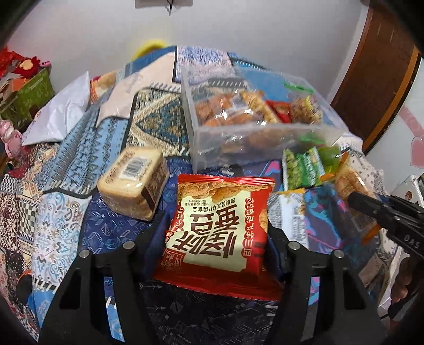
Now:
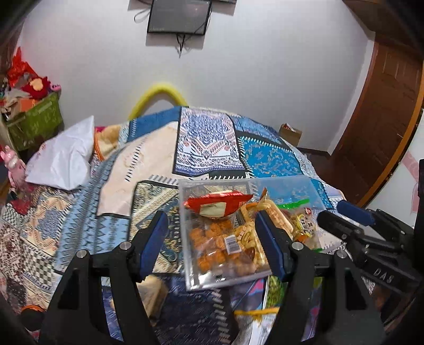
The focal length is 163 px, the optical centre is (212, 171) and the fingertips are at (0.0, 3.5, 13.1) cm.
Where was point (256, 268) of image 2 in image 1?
[269, 129]
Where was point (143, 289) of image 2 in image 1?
[139, 158]
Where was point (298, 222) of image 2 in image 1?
[307, 102]
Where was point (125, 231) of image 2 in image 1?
[125, 129]
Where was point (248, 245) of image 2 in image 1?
[256, 109]
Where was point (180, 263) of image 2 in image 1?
[183, 146]
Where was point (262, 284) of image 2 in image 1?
[277, 165]
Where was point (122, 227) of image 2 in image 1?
[121, 127]
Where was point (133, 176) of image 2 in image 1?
[133, 88]
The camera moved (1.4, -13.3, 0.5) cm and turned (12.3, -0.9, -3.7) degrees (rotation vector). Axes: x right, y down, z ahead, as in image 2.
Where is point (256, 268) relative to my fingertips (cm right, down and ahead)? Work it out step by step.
In image 1: (269, 129)
Lens distortion: too large to triangulate
Depth ≈ 18.0 cm
Right of the camera ≈ 5.7 cm
Down from the camera ≈ 12.6 cm
Offset = (right, down, depth) - fingertips = (5.7, 12.6, 18.0) - (0.0, 3.5, 13.1) = (5.7, 9.1, 4.9) cm
Is that point where the fingertips would close? no
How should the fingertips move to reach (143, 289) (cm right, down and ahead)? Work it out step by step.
In image 1: (139, 158)
Lens distortion: too large to triangulate
Depth ≈ 15.3 cm
Right of the camera ≈ -8.8 cm
Down from the camera ≈ 15.1 cm
Offset = (right, down, depth) - fingertips = (-8.8, 15.1, 15.3) - (0.0, 3.5, 13.1) = (-8.8, 11.6, 2.2) cm
Is that point where the fingertips would close? no
